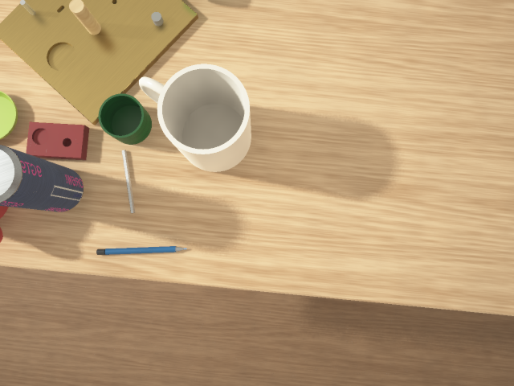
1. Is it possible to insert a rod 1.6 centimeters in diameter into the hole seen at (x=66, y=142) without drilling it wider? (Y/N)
N.
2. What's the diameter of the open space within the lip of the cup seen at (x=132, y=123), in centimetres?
4.6
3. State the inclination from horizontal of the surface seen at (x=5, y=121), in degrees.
0
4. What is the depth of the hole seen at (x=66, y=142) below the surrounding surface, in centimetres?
1.0
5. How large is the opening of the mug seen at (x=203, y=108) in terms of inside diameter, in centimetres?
7.7
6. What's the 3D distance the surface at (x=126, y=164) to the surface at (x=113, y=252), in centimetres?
10.3
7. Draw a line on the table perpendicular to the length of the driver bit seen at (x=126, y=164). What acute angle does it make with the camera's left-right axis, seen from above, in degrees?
10
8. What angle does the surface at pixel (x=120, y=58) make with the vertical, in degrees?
90
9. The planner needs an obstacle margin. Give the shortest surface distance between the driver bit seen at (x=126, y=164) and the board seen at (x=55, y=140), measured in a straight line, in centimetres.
4.2
